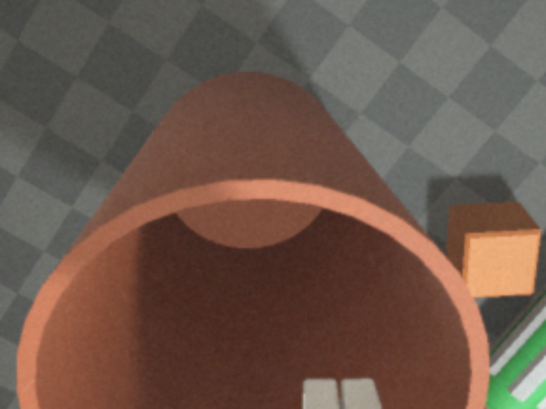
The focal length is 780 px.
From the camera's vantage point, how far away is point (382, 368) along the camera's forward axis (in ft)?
0.540

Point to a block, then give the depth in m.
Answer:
(493, 247), 0.214 m

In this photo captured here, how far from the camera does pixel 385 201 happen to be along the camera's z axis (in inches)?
4.82

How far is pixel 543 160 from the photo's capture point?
226 mm

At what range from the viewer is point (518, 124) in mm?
221

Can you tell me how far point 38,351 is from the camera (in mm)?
124

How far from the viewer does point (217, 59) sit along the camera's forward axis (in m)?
0.210

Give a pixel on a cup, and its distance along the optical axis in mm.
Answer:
(241, 326), 199 mm
